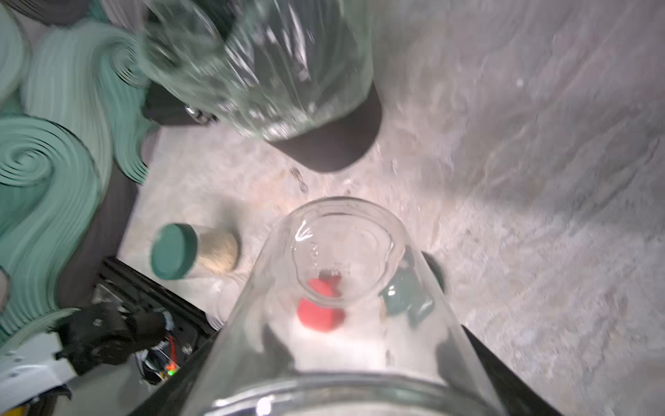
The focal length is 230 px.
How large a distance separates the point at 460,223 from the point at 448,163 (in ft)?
0.267

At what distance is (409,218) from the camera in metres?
0.339

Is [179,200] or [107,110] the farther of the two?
[107,110]

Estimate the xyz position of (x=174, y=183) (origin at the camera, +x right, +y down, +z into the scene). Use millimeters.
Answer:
(-390, -48, 551)

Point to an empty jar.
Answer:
(342, 248)

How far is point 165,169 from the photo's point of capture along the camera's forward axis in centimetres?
57.3

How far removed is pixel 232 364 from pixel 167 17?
30.1 cm

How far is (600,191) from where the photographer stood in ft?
0.876

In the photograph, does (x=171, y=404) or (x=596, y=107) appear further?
(x=596, y=107)

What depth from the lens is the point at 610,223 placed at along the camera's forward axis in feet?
0.850

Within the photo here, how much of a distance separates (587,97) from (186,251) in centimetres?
57.7

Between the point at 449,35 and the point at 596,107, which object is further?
the point at 449,35

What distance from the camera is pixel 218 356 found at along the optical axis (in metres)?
0.089

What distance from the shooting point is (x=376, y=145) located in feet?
1.245

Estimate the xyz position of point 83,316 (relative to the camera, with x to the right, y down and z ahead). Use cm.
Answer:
(-40.0, 16.2, 36.4)

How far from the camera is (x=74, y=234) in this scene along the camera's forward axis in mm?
568

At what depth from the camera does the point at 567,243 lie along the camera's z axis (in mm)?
269

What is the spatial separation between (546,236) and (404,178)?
181mm
